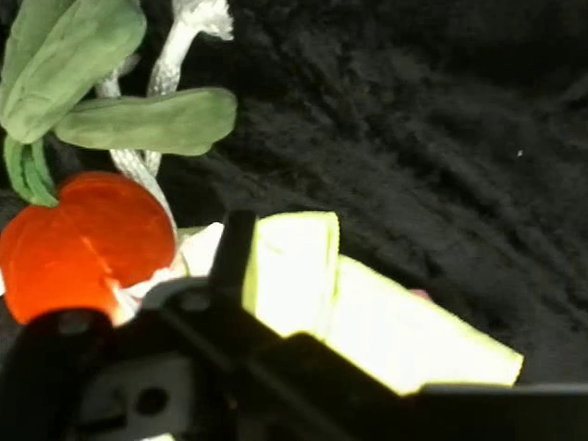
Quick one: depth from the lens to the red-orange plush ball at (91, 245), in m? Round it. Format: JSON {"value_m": 0.28}
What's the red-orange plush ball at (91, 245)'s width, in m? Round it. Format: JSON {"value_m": 0.05}
